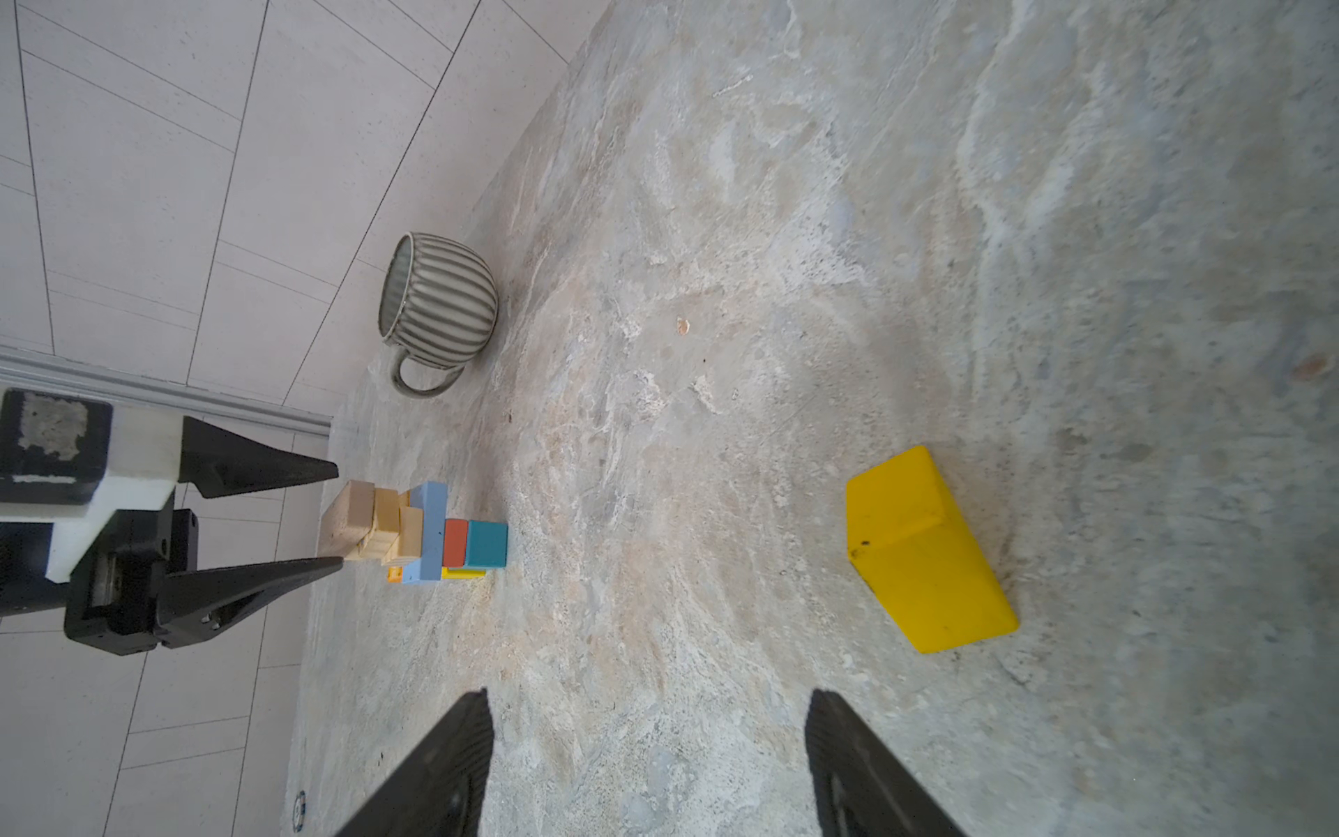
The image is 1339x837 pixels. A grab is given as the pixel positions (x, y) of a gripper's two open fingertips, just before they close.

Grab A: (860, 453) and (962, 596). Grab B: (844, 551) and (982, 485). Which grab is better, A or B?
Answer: B

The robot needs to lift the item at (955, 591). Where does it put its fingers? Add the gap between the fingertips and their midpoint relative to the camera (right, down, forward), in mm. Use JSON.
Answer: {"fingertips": [[843, 572], [1010, 508]], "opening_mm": 53, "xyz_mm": [88, 27, 150]}

